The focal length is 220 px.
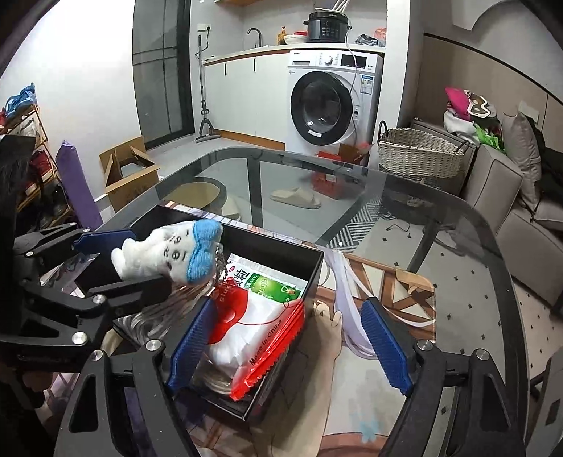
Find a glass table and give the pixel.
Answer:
[461,224]

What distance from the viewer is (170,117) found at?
1885 millimetres

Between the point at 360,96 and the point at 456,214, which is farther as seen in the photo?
the point at 360,96

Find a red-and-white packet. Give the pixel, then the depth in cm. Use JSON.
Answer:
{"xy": [258, 329], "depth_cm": 9.8}

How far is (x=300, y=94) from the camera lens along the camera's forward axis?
1.244 metres

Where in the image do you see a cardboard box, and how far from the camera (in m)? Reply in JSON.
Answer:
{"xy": [131, 173], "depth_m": 1.014}

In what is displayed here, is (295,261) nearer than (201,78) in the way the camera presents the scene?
Yes

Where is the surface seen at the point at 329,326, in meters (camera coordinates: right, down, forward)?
(0.043, 0.088, 0.183)

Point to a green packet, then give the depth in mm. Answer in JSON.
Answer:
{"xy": [276, 282], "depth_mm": 165}

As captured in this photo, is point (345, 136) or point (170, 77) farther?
point (170, 77)

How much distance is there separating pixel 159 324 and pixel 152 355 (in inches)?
3.71

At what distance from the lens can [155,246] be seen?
4.73 inches

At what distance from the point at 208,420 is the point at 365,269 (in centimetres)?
21.7

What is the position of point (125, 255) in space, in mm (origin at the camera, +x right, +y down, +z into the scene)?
(-110, 17, 128)

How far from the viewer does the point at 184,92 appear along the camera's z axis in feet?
6.025

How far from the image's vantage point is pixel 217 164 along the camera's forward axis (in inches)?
20.31

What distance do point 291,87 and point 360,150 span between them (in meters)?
0.624

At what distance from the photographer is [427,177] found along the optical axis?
33.74 inches

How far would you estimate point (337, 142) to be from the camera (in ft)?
4.082

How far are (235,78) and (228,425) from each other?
2179 millimetres

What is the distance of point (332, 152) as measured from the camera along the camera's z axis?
1.318 metres

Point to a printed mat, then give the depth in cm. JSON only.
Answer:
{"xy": [388, 289], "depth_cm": 21.2}
